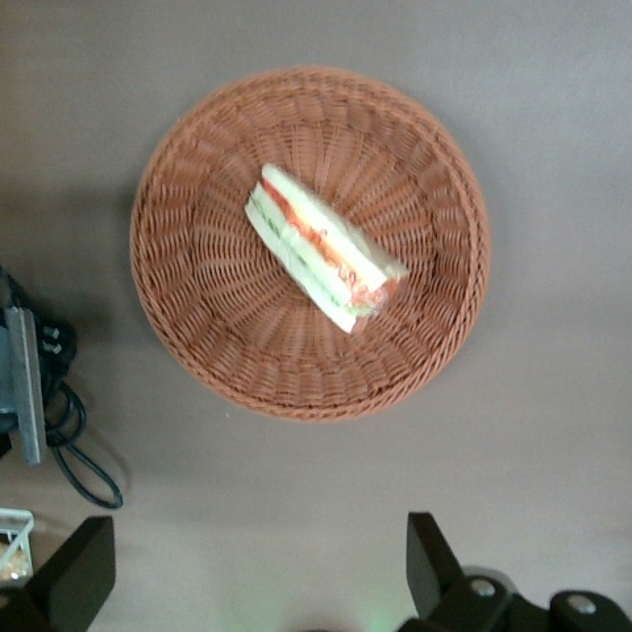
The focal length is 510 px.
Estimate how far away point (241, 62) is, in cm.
41.2
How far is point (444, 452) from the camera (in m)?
0.546
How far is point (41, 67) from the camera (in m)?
0.418
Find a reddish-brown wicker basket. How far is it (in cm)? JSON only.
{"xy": [227, 310], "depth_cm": 47.7}
